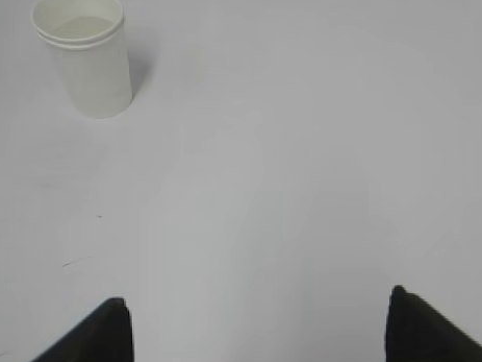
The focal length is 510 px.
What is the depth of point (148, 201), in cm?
40.9
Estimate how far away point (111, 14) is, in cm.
42.3
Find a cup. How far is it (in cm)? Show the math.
Location: (78, 22)
Edges: (57, 67), (123, 34)
Apparent size = √((123 - 57)² + (67 - 34)²) = 74 px
Physical size ≈ 5.9 cm
Distance from the camera = focal length × physical size / apparent size = 510 × 5.9 / 74 = 40.7 cm
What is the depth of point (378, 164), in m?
0.438
